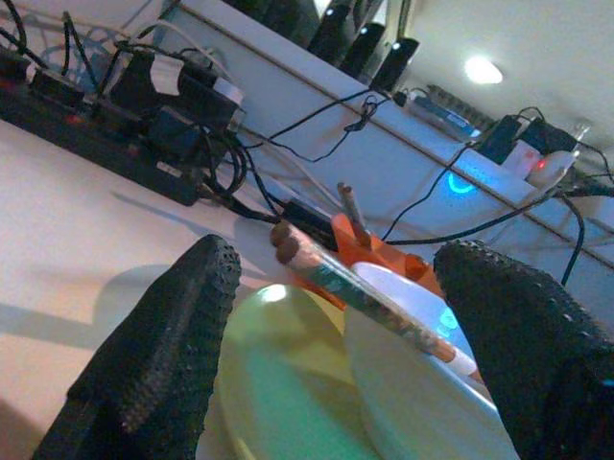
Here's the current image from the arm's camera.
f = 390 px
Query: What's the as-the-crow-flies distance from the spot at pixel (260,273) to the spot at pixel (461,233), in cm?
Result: Approx. 38.9 centimetres
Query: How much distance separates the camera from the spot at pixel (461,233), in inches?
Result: Approx. 23.4 inches
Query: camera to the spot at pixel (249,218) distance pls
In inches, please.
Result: Approx. 17.9 inches
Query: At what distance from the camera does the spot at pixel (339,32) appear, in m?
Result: Approx. 0.658 metres
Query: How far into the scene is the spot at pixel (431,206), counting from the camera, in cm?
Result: Approx. 60.0 centimetres
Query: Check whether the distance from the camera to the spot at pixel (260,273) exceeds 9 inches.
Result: Yes
